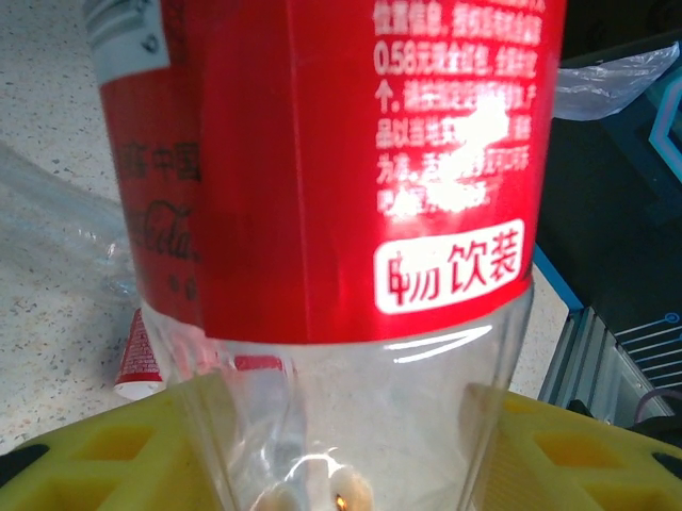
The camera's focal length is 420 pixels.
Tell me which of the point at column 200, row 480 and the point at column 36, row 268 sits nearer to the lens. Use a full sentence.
Between the point at column 200, row 480 and the point at column 36, row 268, the one that comes first in depth is the point at column 200, row 480.

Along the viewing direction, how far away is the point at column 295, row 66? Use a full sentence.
The point at column 295, row 66 is at a depth of 2in.

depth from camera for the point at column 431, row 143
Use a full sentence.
The photo places the point at column 431, row 143 at a depth of 2in.

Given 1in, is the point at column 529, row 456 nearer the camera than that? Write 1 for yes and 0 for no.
0

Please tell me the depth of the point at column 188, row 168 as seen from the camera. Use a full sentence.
The point at column 188, row 168 has a depth from the camera of 2in.

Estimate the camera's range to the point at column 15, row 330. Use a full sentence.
In this image, the depth of the point at column 15, row 330 is roughly 9in.

